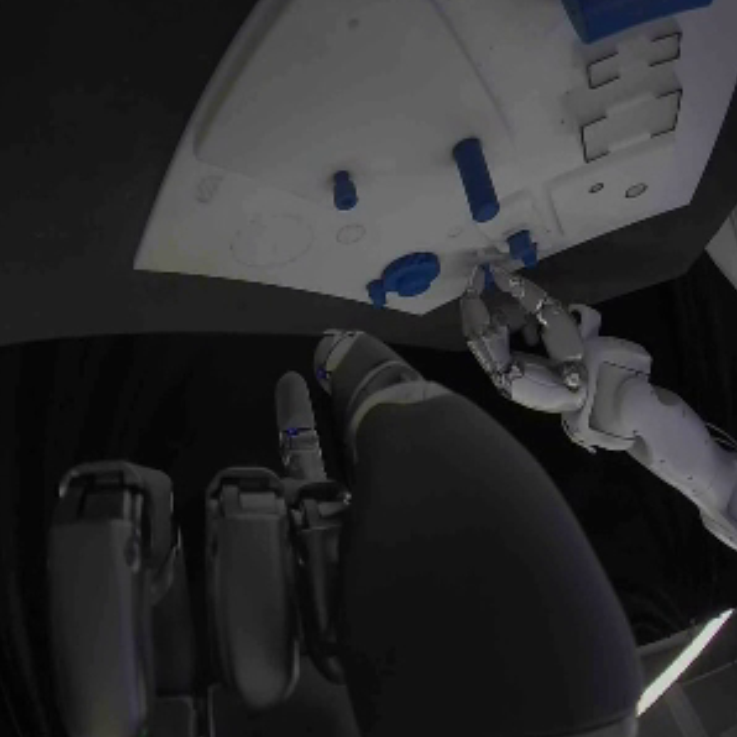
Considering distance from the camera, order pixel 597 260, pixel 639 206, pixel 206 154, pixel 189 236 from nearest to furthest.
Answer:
pixel 206 154 < pixel 189 236 < pixel 639 206 < pixel 597 260

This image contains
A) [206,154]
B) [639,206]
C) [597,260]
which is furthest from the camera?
[597,260]

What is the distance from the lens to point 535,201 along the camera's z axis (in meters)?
0.261

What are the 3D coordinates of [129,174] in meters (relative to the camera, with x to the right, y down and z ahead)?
(-0.128, -0.090, 0.147)

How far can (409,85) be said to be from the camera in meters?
0.134

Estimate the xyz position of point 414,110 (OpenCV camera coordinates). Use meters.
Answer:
(0.021, -0.103, 0.148)

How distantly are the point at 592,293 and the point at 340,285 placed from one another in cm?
54.5

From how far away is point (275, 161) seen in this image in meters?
0.156

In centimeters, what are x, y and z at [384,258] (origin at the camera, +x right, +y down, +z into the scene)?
(1.5, -8.4, 31.4)

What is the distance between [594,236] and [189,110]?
410mm

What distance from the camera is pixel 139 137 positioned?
132 mm

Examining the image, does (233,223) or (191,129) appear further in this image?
(233,223)

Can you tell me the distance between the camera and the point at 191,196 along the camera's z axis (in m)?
0.173

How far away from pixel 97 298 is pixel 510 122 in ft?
1.011

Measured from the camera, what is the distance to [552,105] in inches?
6.47

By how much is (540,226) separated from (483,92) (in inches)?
7.59

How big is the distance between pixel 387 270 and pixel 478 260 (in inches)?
4.16

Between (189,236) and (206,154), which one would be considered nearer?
(206,154)

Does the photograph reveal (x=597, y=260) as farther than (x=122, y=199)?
Yes

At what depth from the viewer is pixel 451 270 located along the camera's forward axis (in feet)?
1.205

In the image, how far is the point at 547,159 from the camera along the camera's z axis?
21.3 cm

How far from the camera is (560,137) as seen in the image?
19.0cm

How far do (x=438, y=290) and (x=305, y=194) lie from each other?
266 millimetres
